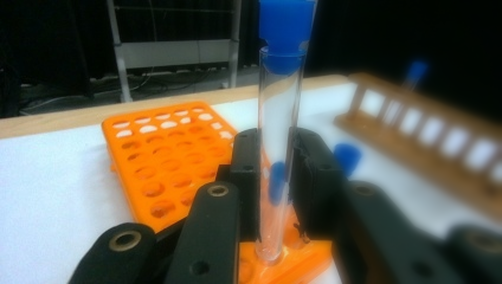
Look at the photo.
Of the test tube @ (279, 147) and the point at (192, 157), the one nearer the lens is the test tube @ (279, 147).
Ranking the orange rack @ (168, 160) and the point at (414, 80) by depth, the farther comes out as the point at (414, 80).
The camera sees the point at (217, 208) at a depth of 2.5 inches.
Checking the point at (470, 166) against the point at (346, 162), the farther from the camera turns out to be the point at (470, 166).
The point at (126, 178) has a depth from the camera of 8.2 inches.
